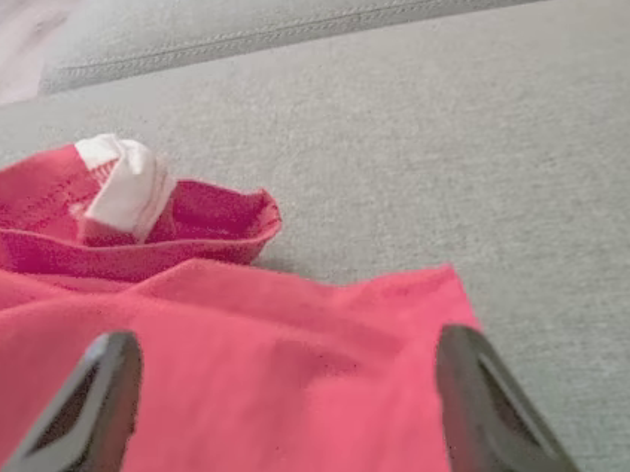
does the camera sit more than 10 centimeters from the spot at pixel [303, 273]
Yes

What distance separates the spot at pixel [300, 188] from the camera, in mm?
Approximately 270 millimeters.

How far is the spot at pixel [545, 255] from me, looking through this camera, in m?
It's about 0.221 meters away.

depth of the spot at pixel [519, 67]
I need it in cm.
The spot at pixel [519, 67] sits about 33.3 centimeters away.

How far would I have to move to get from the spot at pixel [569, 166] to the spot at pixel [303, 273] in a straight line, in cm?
Roughly 10.1 centimeters in a straight line.

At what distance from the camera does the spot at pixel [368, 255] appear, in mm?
It's 232 millimeters away.

